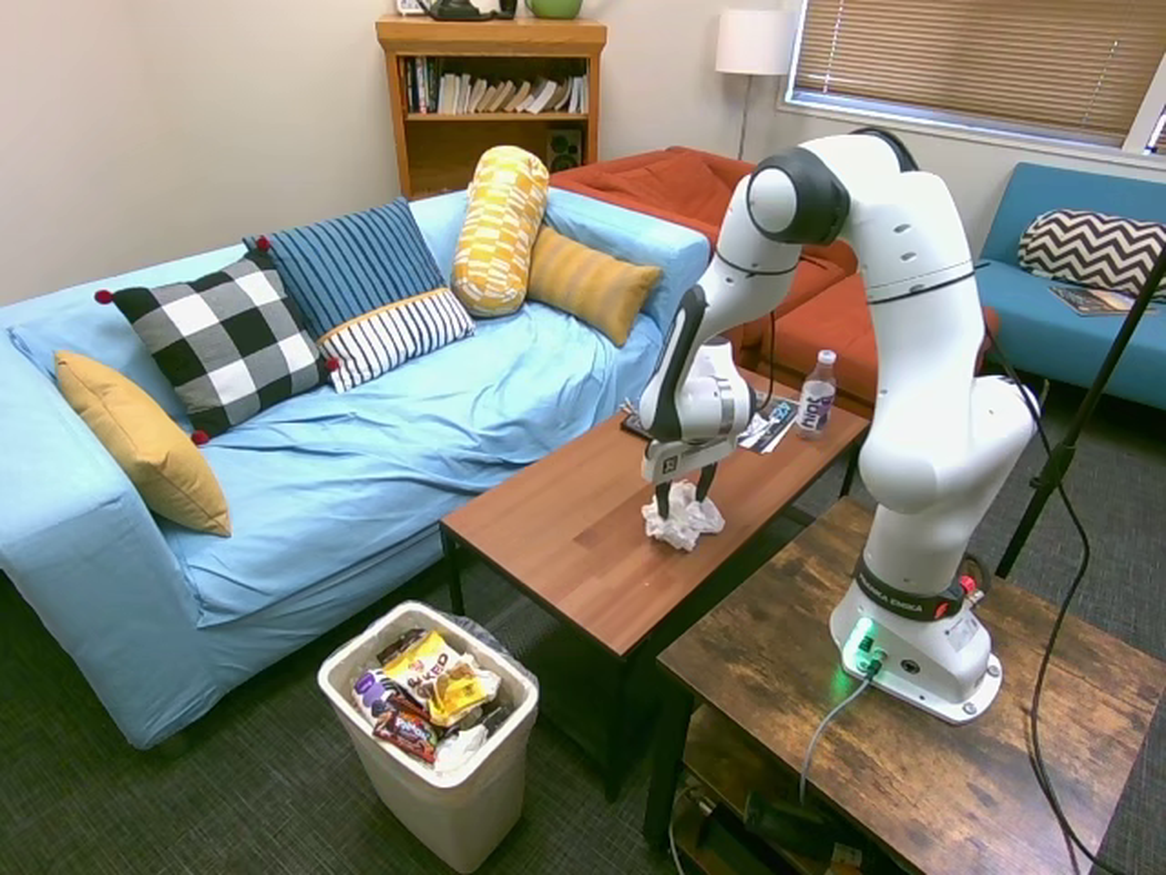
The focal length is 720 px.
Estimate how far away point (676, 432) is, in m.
1.078
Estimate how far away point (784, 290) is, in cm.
97.1
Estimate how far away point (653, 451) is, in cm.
122.7
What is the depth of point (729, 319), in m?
0.987
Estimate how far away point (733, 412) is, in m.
1.101
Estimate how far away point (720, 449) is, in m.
1.309
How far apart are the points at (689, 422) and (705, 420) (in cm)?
2.8
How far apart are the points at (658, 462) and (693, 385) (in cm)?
21.4
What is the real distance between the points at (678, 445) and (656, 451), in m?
0.128
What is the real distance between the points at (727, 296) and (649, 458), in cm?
35.2
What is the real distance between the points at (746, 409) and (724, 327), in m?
0.165
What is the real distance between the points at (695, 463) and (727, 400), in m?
0.216
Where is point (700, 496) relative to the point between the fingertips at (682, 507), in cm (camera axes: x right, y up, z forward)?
3.6, 2.0, 1.2
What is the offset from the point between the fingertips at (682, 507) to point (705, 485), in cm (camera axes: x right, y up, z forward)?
4.3, 4.2, -1.1
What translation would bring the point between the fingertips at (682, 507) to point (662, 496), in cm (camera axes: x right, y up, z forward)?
-4.4, 2.5, -5.4
